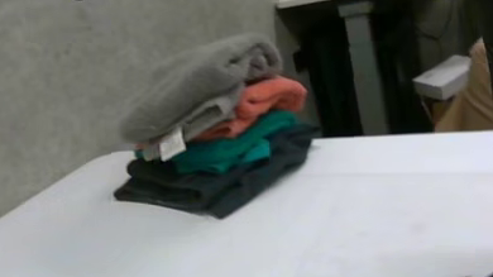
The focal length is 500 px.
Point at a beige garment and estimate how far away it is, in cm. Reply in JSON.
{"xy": [470, 113], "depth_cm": 138.0}
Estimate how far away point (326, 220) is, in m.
0.550
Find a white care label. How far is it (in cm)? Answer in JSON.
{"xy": [173, 144], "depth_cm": 62.0}
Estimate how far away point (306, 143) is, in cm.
72.2
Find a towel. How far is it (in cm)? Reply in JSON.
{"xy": [192, 94], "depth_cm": 59.1}
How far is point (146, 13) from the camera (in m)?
1.150
